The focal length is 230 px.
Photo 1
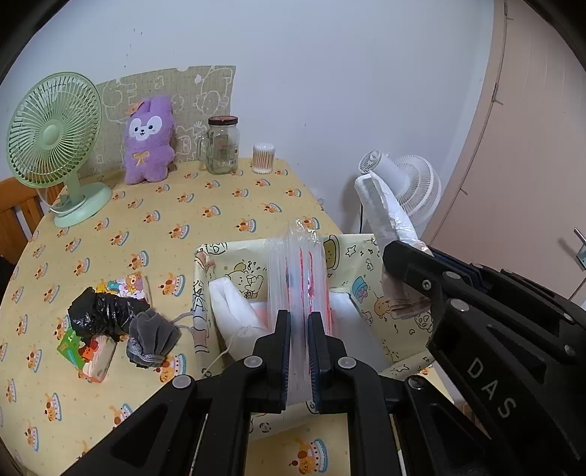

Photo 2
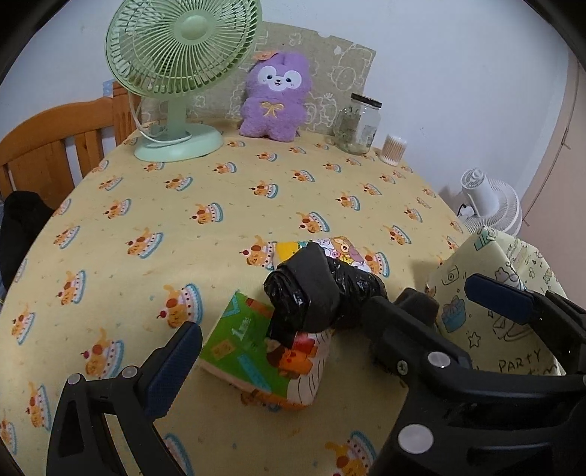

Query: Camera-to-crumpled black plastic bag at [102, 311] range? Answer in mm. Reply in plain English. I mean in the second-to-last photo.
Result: Somewhere near 172 millimetres.
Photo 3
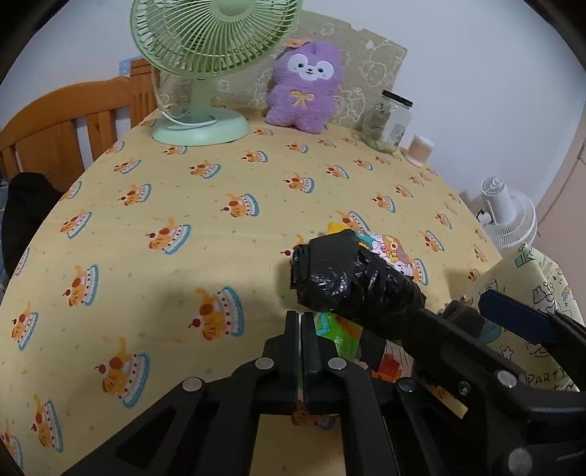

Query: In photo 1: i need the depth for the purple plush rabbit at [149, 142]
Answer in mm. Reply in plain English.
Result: The purple plush rabbit at [149, 142] sits about 429 millimetres away.
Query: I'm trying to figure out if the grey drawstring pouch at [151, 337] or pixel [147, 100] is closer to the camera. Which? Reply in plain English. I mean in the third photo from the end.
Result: Going with the grey drawstring pouch at [151, 337].
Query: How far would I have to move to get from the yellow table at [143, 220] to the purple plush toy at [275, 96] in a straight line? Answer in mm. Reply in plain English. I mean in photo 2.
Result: The distance is about 348 millimetres.
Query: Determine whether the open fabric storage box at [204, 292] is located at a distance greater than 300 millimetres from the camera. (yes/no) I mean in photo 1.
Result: No
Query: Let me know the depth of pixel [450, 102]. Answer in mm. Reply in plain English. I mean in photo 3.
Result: 462 millimetres from the camera.
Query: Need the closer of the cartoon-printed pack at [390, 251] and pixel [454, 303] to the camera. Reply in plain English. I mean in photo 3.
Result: Pixel [454, 303] is closer.
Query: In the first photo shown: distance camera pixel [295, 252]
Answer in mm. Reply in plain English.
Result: Somewhere near 141 millimetres.
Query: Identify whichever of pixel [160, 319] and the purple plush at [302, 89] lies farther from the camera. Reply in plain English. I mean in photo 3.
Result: The purple plush at [302, 89] is farther.
